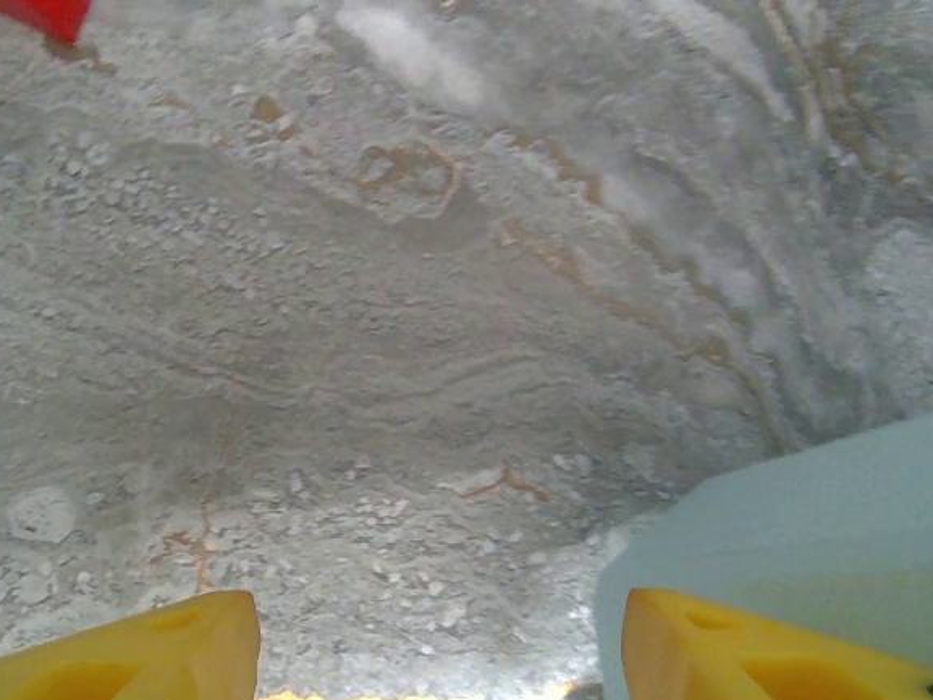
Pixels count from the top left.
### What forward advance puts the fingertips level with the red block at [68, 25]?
About 5.6 cm, forward only.

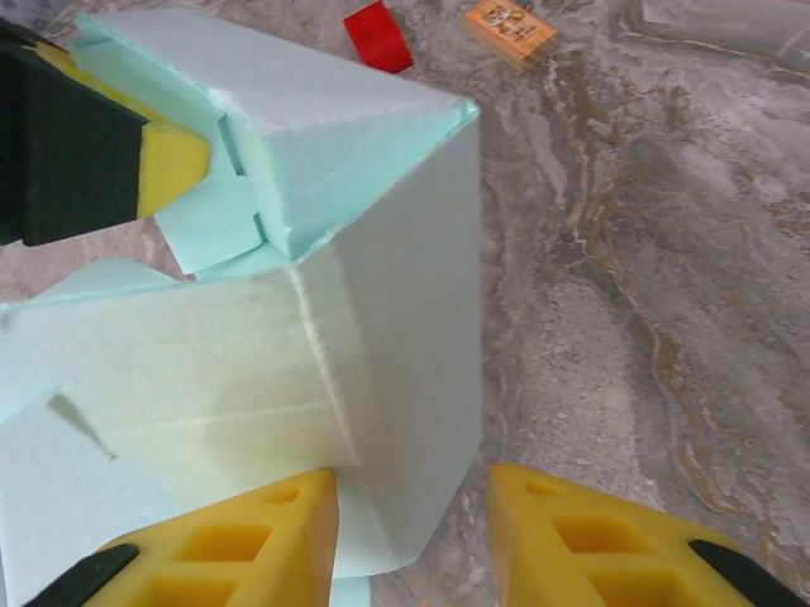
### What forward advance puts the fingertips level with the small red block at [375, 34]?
About 31.7 cm, forward only.

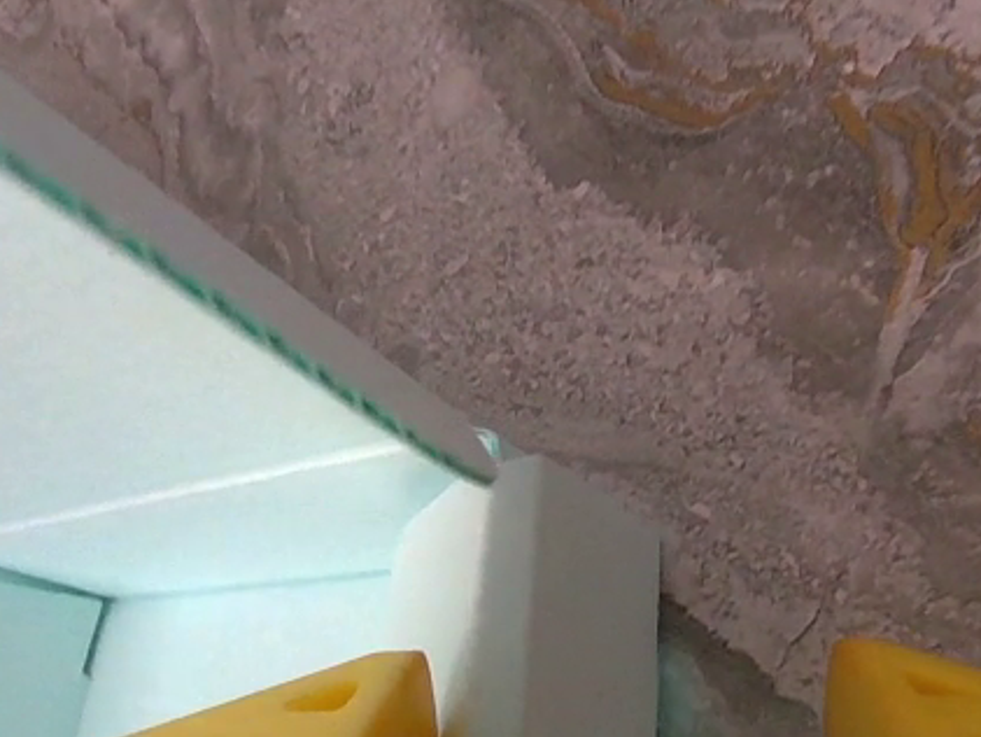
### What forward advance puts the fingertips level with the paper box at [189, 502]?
About 3.8 cm, forward only.

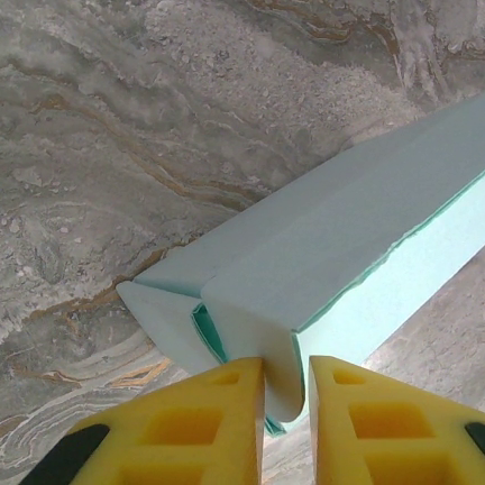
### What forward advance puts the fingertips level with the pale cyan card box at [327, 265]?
About 2.1 cm, forward only.

